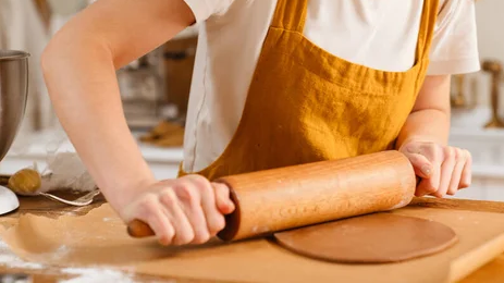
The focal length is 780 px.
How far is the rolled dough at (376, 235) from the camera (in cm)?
82.6
